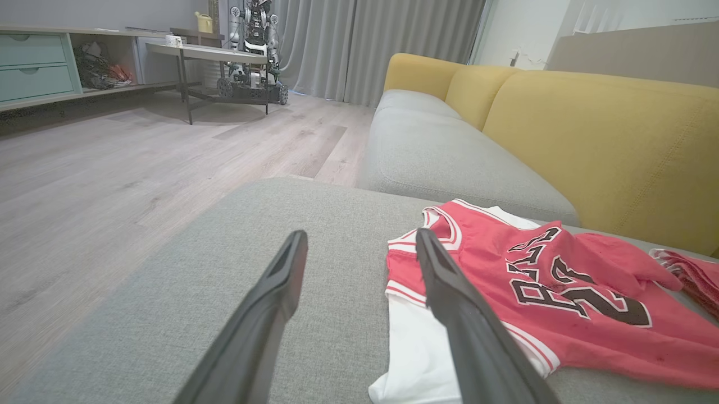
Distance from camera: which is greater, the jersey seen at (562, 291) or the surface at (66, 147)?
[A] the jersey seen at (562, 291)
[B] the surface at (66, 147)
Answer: [B] the surface at (66, 147)
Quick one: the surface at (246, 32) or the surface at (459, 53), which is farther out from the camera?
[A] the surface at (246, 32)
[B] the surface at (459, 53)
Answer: [B] the surface at (459, 53)
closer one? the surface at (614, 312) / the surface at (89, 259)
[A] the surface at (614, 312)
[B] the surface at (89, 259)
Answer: [A] the surface at (614, 312)
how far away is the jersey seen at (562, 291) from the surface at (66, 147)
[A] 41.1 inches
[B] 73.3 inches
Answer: [B] 73.3 inches
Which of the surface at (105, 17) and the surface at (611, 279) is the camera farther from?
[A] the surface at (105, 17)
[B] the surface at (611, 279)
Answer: [A] the surface at (105, 17)
